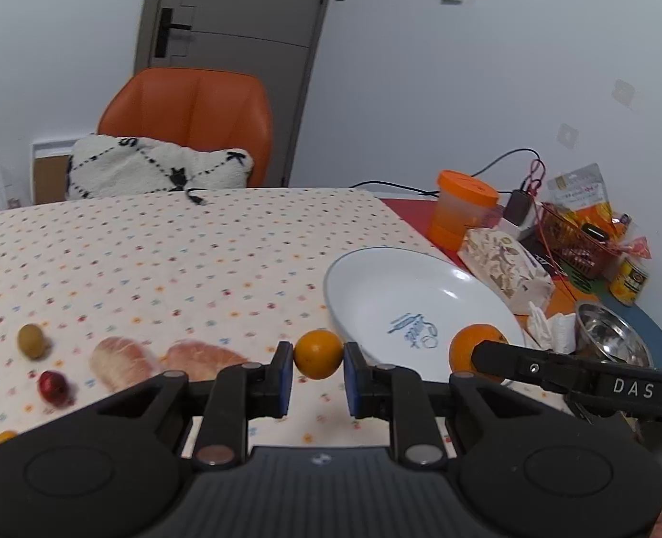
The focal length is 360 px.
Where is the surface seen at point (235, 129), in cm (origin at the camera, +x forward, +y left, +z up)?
(83.3, 24.0, 35.4)

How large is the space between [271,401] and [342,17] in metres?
1.736

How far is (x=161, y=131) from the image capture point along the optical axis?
80.9 cm

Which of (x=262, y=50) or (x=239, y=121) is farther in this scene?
(x=262, y=50)

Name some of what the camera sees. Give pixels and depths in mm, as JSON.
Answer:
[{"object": "desk", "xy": [157, 253], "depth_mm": 352}]

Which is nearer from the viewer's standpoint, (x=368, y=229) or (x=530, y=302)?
(x=530, y=302)

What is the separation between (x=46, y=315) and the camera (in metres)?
0.236

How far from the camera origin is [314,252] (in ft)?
1.401

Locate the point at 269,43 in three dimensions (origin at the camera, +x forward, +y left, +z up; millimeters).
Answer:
(1439, 285, 1074)

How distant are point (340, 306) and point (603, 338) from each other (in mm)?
378

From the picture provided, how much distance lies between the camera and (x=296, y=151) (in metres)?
1.844

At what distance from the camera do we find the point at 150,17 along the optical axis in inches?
42.63

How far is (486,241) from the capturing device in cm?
46.1

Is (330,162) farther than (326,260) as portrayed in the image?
Yes

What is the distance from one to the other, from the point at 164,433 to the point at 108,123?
91.7 cm

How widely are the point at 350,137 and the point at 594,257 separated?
1106 millimetres

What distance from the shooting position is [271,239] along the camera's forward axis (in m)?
0.429

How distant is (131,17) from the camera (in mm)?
1045
